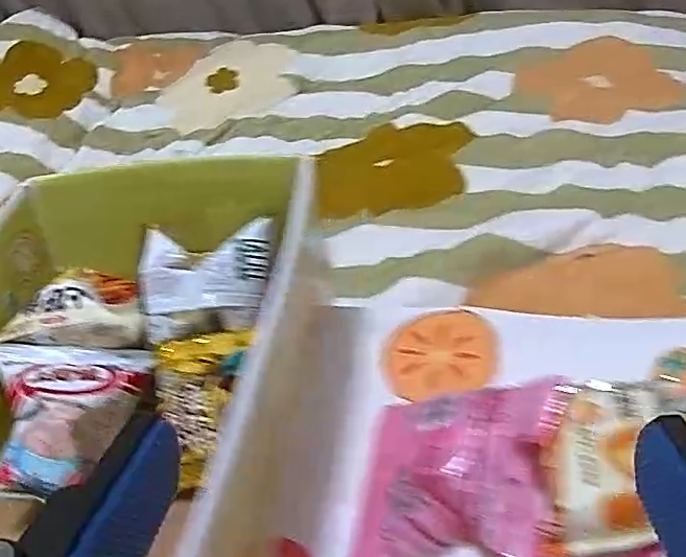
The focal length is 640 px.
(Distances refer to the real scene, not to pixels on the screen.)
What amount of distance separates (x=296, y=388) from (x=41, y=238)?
267mm

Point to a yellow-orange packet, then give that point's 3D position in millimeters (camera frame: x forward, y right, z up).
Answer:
(597,467), at (305, 130, -99)

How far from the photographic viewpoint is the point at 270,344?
1.076 ft

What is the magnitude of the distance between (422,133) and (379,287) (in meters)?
0.326

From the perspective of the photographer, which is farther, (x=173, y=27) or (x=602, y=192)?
(x=173, y=27)

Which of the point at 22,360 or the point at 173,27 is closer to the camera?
the point at 22,360

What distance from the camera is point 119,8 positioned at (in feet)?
4.910

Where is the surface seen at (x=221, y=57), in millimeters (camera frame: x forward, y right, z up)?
(1214, -247, 434)

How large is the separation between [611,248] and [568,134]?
0.823 feet

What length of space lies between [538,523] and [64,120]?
45.40 inches

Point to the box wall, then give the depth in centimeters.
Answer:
[264, 405], 32.5 centimeters

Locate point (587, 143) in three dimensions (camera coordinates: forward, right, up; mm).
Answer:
(870, 352, 195)

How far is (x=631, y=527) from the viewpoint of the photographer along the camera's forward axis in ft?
0.941

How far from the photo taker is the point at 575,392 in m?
0.343

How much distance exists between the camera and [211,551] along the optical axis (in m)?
0.260

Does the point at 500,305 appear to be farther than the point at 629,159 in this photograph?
No

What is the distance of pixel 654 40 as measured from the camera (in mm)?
1021

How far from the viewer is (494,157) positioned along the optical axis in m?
0.883

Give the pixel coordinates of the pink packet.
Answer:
(462,479)

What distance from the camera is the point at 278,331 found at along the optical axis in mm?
341
